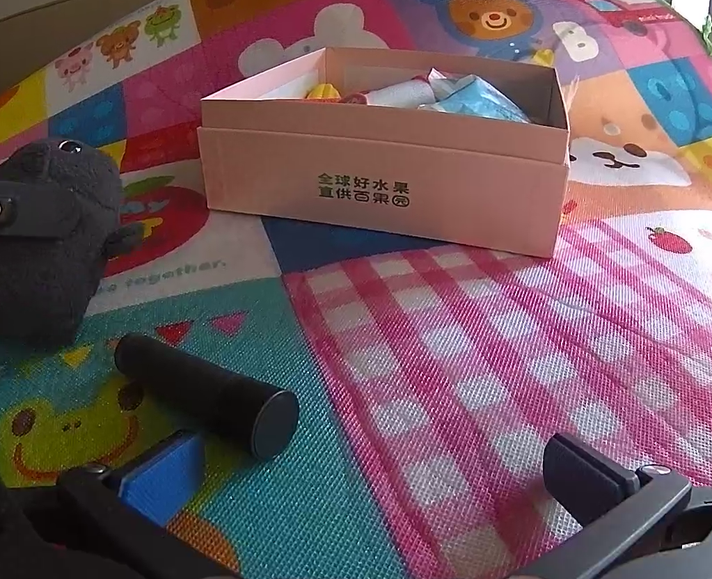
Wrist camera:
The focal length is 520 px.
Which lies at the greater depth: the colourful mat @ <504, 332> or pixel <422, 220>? Looks like pixel <422, 220>.
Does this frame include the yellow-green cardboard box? No.
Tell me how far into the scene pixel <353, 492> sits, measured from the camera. Looks like 145 mm.
